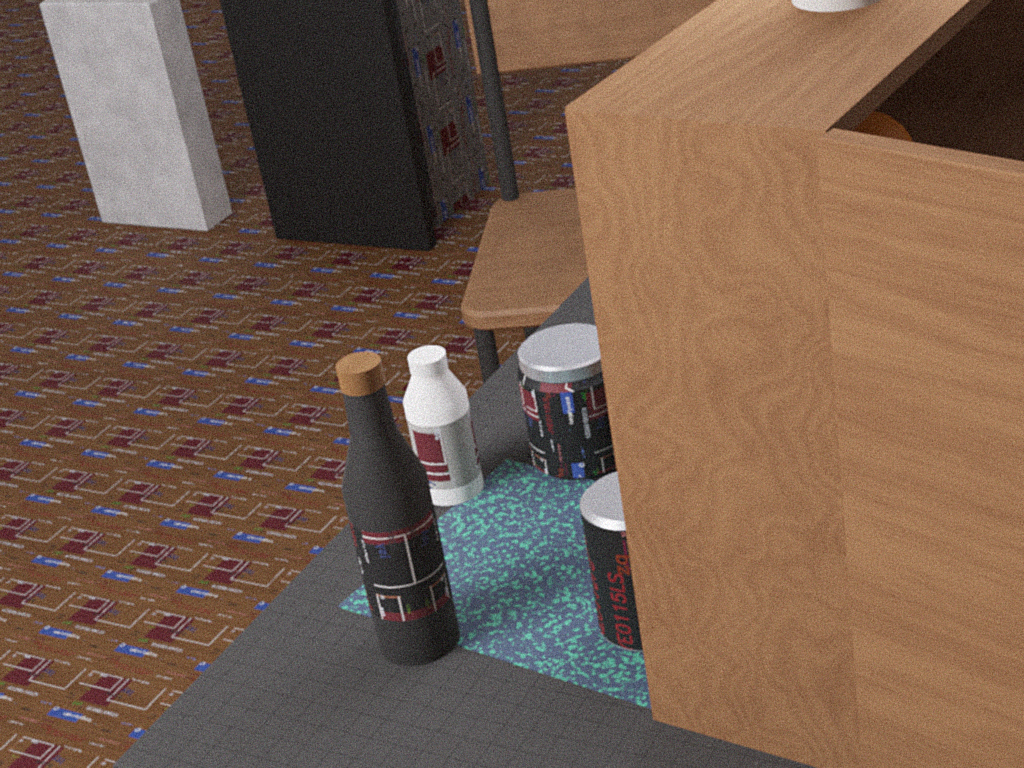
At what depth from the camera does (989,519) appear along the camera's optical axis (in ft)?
2.892

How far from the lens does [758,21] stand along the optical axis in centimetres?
102.2

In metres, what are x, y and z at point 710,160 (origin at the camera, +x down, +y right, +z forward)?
(-0.117, 0.104, 0.901)

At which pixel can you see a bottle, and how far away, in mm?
(393,524), 1171 mm

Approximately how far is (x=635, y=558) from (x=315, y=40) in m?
2.687

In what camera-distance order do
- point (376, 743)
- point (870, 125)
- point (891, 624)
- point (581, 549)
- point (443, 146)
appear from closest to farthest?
point (891, 624), point (870, 125), point (376, 743), point (581, 549), point (443, 146)

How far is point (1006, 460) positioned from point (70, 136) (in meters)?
4.269

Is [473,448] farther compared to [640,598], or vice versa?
[473,448]

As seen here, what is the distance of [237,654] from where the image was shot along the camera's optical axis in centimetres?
127.4

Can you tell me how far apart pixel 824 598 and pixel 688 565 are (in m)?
0.089

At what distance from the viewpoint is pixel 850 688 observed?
1.029 m

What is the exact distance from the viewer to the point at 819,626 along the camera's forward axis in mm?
1018

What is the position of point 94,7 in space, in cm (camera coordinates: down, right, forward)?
(-83.8, -92.9, 384.3)

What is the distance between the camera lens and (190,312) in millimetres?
3642

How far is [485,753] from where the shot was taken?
1136 mm

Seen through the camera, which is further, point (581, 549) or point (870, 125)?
point (581, 549)

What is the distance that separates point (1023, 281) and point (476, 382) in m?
2.396

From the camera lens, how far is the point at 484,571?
4.324 feet
